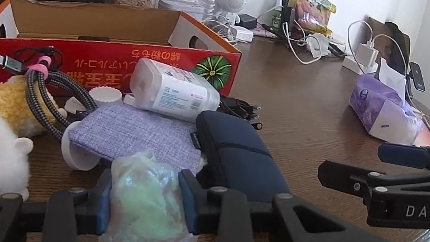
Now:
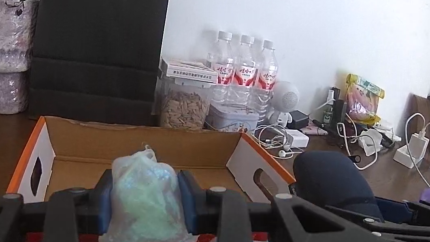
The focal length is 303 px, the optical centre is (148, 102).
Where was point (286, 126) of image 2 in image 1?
[234, 24]
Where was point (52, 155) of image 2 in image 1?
[16, 31]
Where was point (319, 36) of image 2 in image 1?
out of view
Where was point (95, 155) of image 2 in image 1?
[52, 31]
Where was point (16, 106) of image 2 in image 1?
out of view
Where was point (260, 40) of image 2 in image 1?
out of view
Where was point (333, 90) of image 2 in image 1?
out of view
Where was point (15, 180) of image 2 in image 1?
out of view
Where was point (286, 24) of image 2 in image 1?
out of view
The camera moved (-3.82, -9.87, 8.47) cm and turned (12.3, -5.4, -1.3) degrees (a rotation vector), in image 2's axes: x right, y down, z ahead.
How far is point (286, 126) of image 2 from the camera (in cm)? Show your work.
Same point in image 1: (234, 24)
Lens distortion: too large to triangulate
Depth ~ 76.7 cm
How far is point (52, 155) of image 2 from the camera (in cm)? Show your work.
Same point in image 1: (16, 31)
Lens distortion: too large to triangulate
Depth ~ 43.9 cm
